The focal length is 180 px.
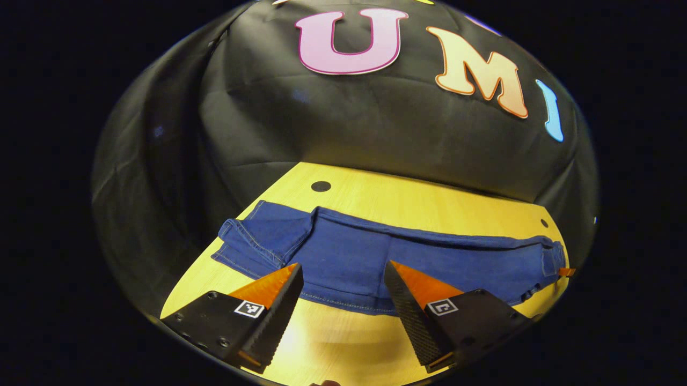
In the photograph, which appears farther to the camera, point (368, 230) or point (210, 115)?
point (210, 115)

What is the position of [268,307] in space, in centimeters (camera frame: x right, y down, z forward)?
(-4.3, 7.2, 7.1)

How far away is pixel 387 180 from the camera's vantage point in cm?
50.4

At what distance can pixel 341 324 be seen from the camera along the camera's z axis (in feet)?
0.57

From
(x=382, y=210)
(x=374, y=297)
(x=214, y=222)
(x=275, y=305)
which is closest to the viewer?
(x=275, y=305)

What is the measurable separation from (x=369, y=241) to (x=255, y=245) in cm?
21.2

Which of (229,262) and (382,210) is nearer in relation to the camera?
(229,262)

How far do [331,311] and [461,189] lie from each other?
0.53 metres

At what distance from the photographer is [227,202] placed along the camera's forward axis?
624mm

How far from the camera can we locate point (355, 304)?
19.8 cm

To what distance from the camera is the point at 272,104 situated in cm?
42.7

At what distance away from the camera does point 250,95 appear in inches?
16.11

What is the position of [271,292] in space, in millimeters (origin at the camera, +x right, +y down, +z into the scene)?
(-47, 72, 90)

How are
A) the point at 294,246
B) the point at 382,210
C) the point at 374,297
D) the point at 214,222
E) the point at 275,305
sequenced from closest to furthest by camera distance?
the point at 275,305, the point at 374,297, the point at 294,246, the point at 382,210, the point at 214,222

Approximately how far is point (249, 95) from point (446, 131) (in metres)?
0.61

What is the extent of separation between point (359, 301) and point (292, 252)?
0.14 meters

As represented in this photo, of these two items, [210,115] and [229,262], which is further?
[210,115]

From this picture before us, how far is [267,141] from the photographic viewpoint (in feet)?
1.72

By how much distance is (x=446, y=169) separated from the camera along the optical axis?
0.44 meters

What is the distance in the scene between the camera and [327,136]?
476 mm

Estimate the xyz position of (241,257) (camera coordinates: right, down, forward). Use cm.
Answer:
(-18.7, 12.7, 25.7)

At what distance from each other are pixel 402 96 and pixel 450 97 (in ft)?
0.41

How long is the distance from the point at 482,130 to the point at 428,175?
237 millimetres
